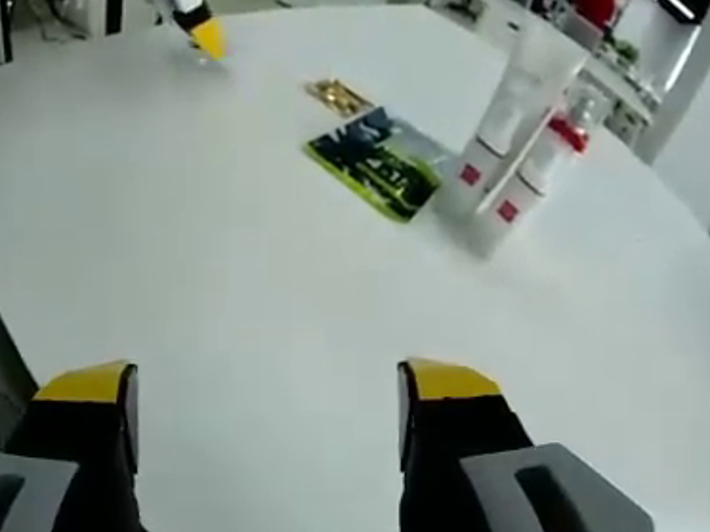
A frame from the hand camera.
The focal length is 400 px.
- Nearer to camera: point [338, 294], or point [396, 437]? Reply in plain English.
- Point [396, 437] is closest.
- Estimate the camera's range to point [565, 92]. Reply in plain English.
- I'd estimate 0.270 metres.
- Depth reading at point [10, 105]? Reply in plain English.
- Estimated at 0.237 metres.
- Judge whether point [125, 225] lies more than 0.5 metres away from the camera. Reply YES or NO.
- NO
- Depth of point [354, 149] from the viewer? Reply in plain English.
- The camera is 0.381 metres from point [354, 149].
- How far from point [396, 437] is point [125, 225]? Reply in plain English.
- It comes to 0.217 metres.
- Could you estimate how far point [571, 401] is from the camera? Reply in plain English.
- Depth: 0.300 metres.
- Taking depth into account, what's the distance between point [571, 401] and point [354, 149]? Reply in plain English.
- 0.312 metres or so.
